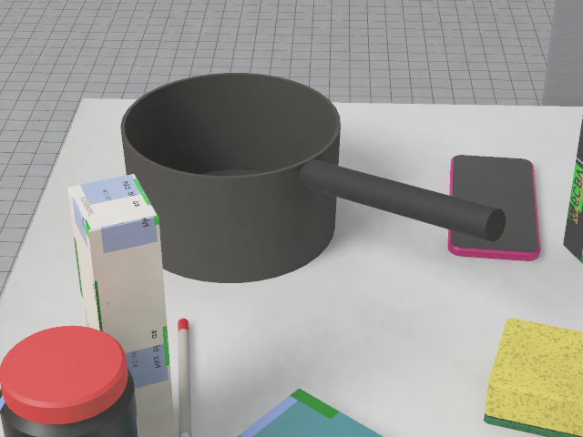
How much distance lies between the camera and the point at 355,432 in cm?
71.4

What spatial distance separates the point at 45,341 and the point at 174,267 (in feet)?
0.914

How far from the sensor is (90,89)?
3177 millimetres

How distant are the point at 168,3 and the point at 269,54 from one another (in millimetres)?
491

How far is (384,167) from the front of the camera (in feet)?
3.388

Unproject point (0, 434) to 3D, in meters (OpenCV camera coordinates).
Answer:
(-0.187, 0.139, 0.753)

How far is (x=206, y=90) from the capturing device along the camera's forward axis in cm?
97.9

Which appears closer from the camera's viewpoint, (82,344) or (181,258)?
(82,344)

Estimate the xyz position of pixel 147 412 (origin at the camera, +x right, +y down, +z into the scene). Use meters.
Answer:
(-0.086, 0.116, 0.698)

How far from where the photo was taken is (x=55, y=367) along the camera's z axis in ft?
1.984

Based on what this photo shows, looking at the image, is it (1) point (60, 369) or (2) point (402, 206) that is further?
(2) point (402, 206)

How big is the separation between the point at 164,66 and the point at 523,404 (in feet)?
8.720

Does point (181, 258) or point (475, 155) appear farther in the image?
point (475, 155)

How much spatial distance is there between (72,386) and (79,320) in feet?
0.863

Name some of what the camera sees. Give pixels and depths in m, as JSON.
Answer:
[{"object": "jar", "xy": [67, 386], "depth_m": 0.592}, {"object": "box", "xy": [127, 288], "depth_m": 0.645}]

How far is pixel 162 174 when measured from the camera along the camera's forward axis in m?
0.850

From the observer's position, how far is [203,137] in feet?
3.282

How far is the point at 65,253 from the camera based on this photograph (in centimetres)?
92.3
